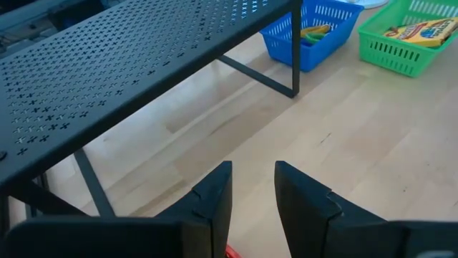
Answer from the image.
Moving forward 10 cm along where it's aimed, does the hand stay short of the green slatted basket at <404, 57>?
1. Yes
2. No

1

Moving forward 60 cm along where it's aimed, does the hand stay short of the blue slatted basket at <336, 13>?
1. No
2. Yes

1

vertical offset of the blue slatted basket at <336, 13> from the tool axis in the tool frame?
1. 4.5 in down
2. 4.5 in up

2

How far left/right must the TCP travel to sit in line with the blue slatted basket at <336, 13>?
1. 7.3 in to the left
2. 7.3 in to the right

2

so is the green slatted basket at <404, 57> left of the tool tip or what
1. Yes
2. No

2

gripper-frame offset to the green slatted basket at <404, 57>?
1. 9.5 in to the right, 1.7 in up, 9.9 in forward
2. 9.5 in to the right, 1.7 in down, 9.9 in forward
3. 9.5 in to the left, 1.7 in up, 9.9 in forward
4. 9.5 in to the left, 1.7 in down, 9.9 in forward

1

